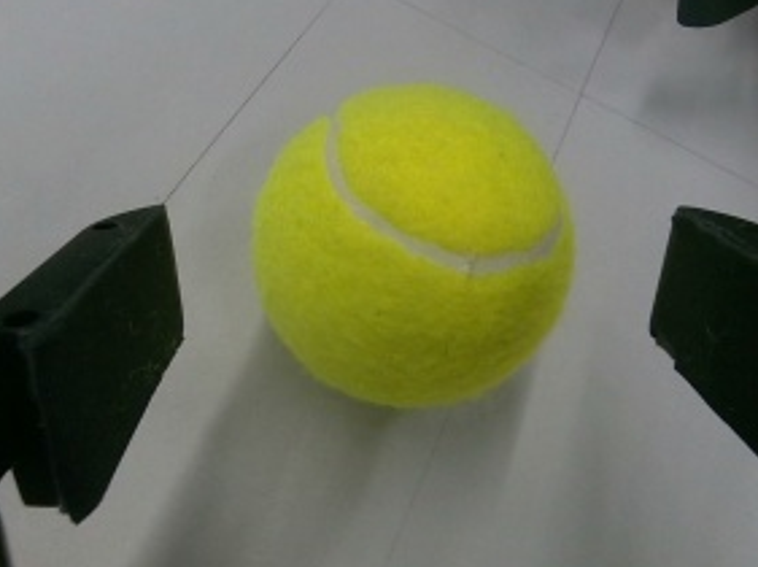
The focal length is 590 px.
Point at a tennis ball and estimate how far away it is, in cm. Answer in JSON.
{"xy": [414, 241], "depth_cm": 9.6}
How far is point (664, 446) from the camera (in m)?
0.156
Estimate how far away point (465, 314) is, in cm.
9.9
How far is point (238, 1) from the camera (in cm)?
19.2
